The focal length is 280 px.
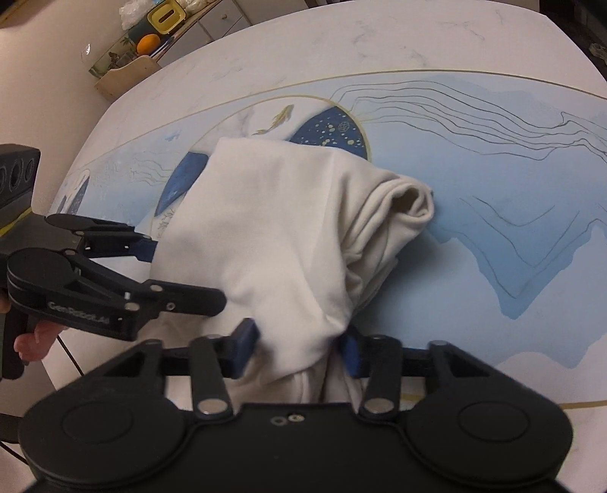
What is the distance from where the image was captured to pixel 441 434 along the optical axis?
0.045 m

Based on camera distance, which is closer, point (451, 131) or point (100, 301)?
point (100, 301)

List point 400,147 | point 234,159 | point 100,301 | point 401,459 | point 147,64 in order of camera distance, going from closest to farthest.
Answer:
point 401,459 → point 100,301 → point 234,159 → point 400,147 → point 147,64

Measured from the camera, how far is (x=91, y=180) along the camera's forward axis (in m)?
0.489

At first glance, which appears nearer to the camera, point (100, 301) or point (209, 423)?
point (209, 423)

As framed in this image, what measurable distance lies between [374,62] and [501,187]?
20.2cm

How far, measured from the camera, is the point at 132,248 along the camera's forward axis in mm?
205

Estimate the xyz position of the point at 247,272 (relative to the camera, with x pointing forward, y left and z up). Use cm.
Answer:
(15.9, 2.6, -0.7)

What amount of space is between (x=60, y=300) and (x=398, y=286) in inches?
7.28

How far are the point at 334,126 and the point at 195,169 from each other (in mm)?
161

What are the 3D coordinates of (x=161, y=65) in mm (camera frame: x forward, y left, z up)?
(649, 405, 594)

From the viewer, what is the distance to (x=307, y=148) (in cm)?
15.1

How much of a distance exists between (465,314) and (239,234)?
0.471 ft

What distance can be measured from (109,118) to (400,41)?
2.654 feet

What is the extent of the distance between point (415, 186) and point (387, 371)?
0.295ft

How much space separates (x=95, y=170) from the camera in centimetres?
50.2

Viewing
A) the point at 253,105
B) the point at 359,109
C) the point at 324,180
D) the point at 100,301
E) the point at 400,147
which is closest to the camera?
the point at 100,301

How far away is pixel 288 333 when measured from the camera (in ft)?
0.424

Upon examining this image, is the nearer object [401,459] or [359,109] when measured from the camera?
[401,459]

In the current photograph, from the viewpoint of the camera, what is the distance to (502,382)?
56 mm

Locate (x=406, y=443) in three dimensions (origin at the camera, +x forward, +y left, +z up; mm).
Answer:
(47, -23, -38)

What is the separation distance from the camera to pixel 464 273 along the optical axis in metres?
0.154

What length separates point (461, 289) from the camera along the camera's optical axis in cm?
15.2
